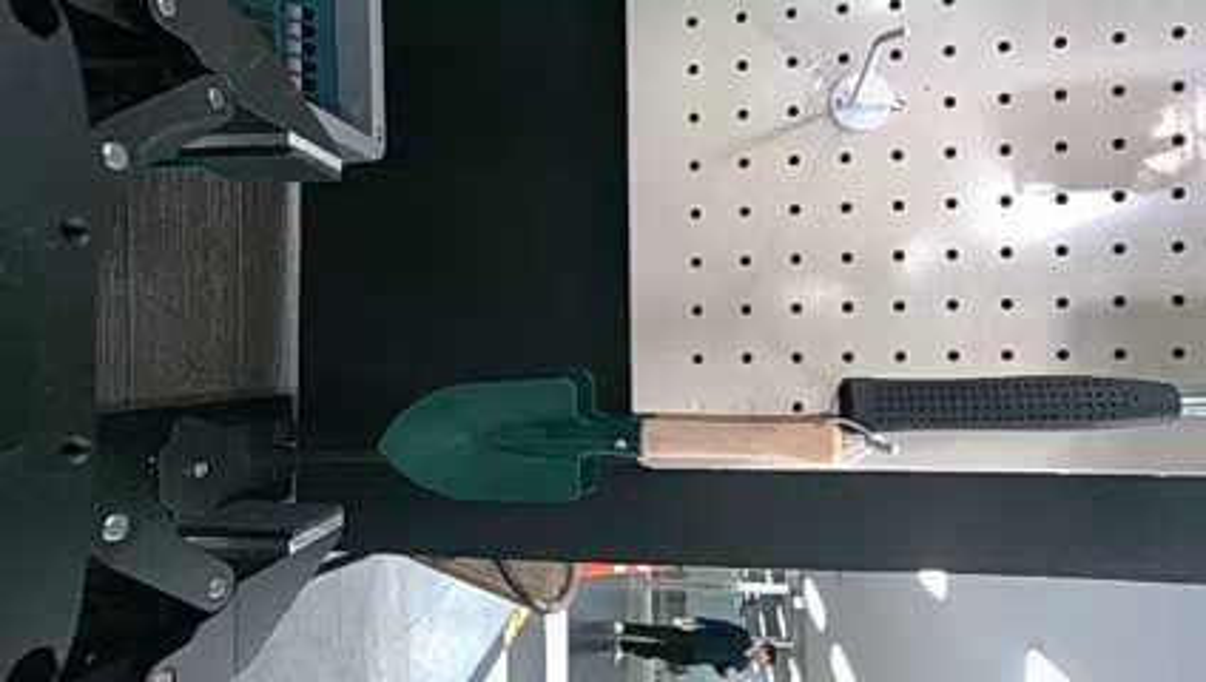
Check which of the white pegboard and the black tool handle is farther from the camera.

The white pegboard, by depth.

